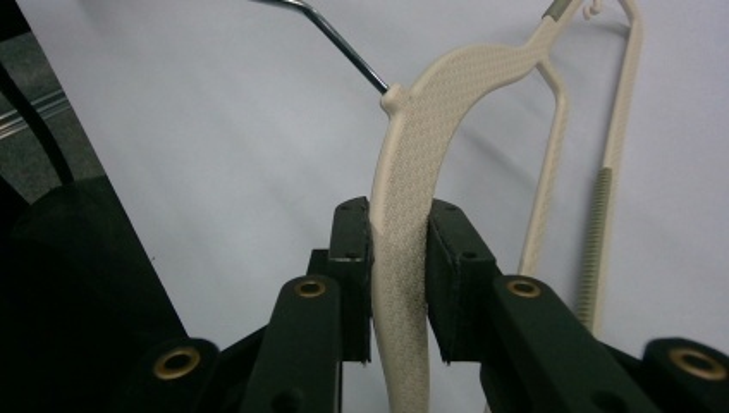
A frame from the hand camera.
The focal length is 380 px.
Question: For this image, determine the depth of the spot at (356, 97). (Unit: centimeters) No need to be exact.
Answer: 22

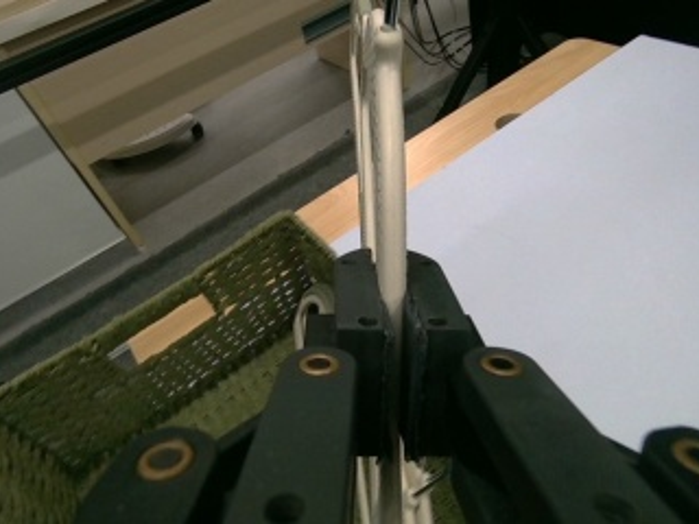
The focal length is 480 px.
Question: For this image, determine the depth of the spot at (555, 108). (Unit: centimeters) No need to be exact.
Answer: 61

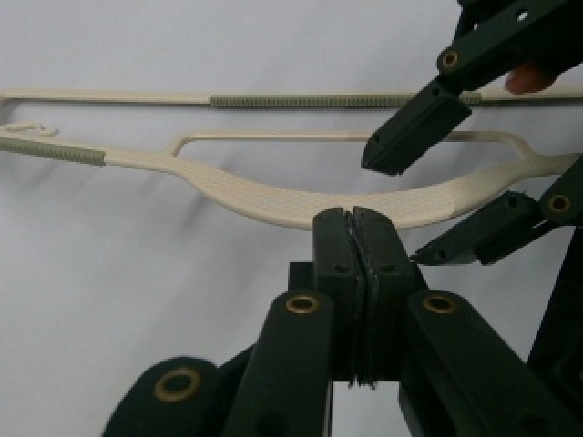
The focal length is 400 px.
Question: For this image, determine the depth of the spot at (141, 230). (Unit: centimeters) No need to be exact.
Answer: 20

